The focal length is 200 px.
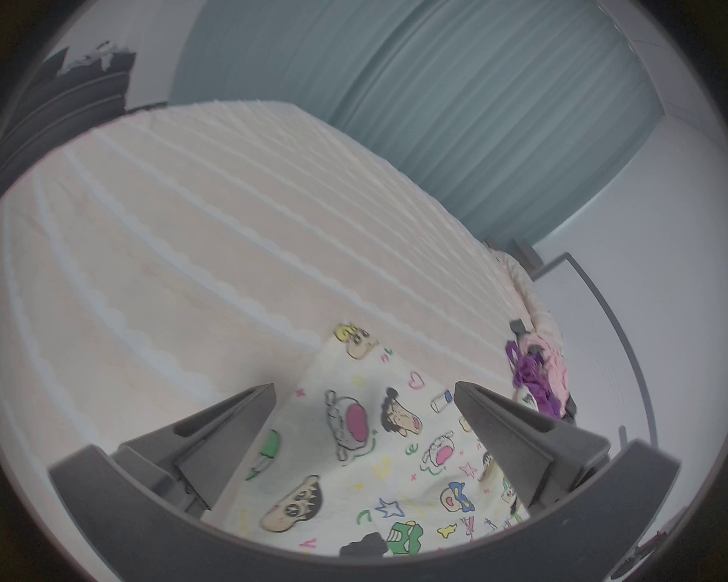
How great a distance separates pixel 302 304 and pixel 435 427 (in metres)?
0.205

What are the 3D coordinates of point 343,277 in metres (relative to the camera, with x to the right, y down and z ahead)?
(-0.024, -0.016, 0.247)

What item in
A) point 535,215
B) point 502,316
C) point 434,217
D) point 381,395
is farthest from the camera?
point 535,215

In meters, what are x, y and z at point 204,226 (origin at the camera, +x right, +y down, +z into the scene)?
(-0.171, -0.070, 0.172)

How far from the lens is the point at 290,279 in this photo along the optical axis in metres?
0.201

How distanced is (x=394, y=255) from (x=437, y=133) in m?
1.130

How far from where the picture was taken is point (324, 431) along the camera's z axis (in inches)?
5.13

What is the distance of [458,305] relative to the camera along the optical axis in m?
0.396

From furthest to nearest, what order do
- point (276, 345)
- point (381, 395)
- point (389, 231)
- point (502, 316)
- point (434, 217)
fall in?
point (434, 217), point (502, 316), point (389, 231), point (381, 395), point (276, 345)

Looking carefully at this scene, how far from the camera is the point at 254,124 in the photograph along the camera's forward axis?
38.4 cm

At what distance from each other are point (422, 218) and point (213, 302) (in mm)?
617

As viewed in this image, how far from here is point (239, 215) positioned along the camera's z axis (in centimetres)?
20.7

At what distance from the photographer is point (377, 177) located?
59.9 cm

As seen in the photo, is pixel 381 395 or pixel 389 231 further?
pixel 389 231

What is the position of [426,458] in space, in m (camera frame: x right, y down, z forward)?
(0.067, 0.179, 0.164)

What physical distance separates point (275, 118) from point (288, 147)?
0.279m

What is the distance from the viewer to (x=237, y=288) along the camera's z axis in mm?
161

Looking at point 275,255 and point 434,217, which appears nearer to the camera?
point 275,255

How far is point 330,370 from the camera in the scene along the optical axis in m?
0.168

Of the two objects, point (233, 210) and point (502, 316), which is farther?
point (502, 316)

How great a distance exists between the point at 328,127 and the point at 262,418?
1.047m

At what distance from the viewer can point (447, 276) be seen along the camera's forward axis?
449mm

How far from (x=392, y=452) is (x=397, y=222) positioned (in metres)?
0.440
